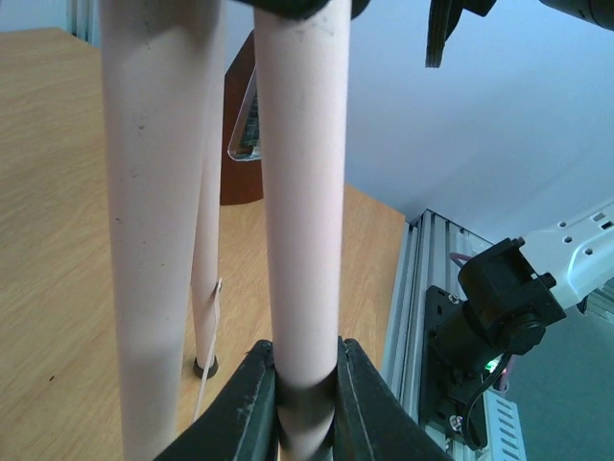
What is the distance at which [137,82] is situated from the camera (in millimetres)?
65

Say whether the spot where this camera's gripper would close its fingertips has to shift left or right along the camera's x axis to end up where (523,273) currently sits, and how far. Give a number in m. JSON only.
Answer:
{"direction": "right", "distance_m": 0.201}

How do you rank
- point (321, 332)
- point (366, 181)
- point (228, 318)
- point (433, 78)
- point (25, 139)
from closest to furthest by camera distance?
point (321, 332), point (228, 318), point (25, 139), point (433, 78), point (366, 181)

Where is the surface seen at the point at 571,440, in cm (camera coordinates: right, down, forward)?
(29.6, 23.5, 41.3)

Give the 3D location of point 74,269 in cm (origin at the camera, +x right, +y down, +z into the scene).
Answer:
(-20.8, 3.8, 33.7)

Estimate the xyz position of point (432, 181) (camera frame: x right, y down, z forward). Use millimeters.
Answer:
(225, -82, 658)

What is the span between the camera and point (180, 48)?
0.211ft

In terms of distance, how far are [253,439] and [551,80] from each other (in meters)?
0.642

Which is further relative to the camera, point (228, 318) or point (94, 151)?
point (94, 151)

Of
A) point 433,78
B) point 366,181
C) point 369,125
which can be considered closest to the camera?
point 433,78

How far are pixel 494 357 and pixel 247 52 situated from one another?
42.0 centimetres

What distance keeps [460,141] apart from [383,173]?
0.136 meters

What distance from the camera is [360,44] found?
575 millimetres

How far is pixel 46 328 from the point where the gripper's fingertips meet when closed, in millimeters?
286

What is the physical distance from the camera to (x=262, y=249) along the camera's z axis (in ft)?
1.479

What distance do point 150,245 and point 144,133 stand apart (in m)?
0.025

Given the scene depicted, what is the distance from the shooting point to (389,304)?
18.41 inches

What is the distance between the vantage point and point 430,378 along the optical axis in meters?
0.394

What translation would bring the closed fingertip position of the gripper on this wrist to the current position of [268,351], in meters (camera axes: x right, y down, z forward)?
(-0.009, -0.006, -0.010)

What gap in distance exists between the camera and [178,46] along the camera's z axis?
6.4 cm

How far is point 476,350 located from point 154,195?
1.308 ft

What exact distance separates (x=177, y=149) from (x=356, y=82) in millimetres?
586

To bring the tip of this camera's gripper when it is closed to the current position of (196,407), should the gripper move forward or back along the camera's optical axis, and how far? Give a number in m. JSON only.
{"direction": "forward", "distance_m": 0.188}

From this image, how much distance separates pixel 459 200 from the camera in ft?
2.176

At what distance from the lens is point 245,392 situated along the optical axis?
68 millimetres

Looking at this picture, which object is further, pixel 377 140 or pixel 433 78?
pixel 377 140
